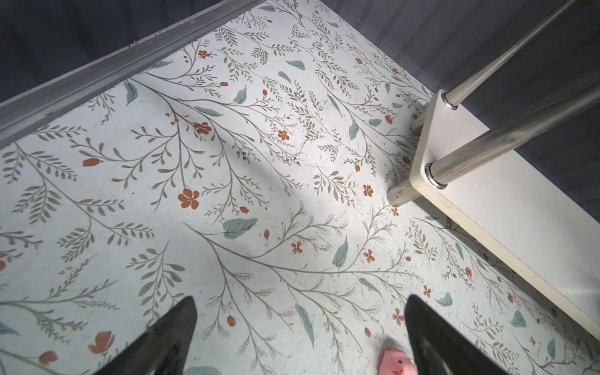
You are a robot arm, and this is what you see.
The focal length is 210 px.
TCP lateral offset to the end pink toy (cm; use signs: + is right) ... +8.3
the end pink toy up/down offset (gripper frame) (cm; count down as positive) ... +12.5
